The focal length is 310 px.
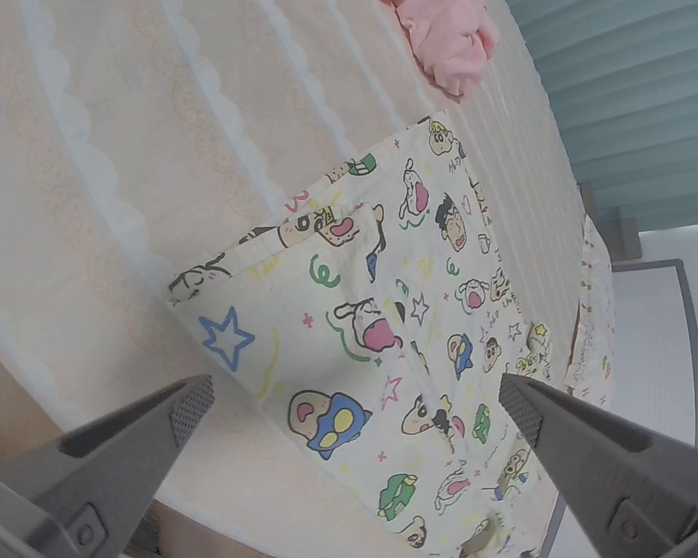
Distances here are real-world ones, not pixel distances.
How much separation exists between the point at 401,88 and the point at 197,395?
0.303 m

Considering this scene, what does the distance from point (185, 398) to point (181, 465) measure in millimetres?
93

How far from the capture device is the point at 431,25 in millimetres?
255

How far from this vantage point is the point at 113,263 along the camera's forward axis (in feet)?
0.378

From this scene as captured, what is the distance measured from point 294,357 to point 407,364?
88 mm

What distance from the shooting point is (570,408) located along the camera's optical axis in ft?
0.198

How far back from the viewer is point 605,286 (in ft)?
2.766

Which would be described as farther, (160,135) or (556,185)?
(556,185)

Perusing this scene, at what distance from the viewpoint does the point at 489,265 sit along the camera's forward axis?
1.133 ft

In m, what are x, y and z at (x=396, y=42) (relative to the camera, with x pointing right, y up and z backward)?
(0.051, 0.252, -0.264)

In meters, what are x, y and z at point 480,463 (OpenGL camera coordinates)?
(0.152, -0.222, -0.320)

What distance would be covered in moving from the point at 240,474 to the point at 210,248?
12.5 centimetres

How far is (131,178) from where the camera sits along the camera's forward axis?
118 mm

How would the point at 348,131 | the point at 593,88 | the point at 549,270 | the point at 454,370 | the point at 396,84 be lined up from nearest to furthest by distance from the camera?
the point at 348,131 → the point at 396,84 → the point at 454,370 → the point at 549,270 → the point at 593,88

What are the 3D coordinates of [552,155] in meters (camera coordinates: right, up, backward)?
(0.632, 0.363, -0.778)

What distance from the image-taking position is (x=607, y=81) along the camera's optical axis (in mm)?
925

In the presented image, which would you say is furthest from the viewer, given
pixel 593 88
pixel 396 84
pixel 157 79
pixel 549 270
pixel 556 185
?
pixel 593 88

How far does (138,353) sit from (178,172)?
88 millimetres

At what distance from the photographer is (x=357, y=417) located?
0.579 feet

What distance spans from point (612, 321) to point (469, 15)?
1.232 m

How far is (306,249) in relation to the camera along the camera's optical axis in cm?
17.0

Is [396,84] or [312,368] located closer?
[312,368]
